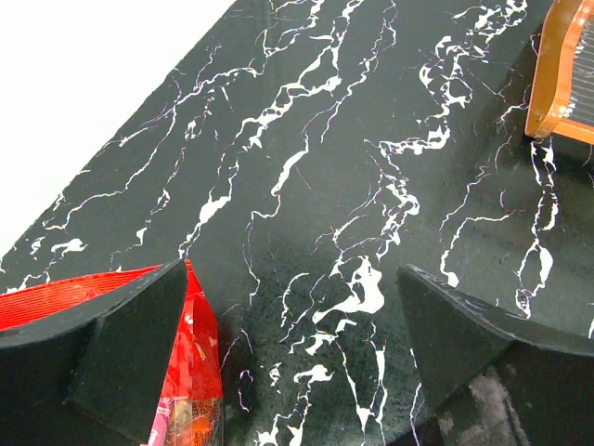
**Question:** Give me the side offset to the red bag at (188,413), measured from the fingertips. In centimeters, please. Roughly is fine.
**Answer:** Left 5 cm.

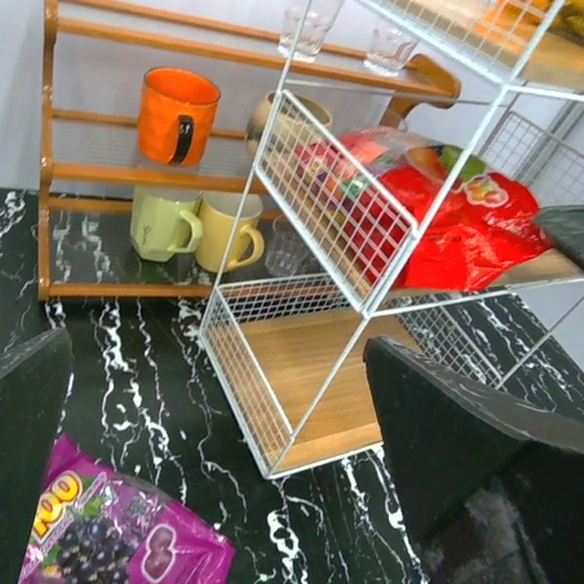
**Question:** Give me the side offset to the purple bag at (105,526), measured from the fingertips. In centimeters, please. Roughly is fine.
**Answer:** Left 9 cm.

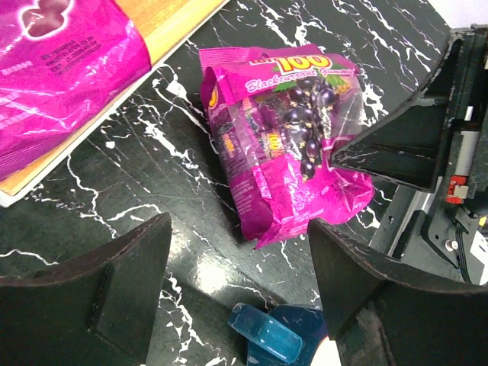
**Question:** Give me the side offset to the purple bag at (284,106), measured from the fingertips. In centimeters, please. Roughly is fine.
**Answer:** Right 3 cm.

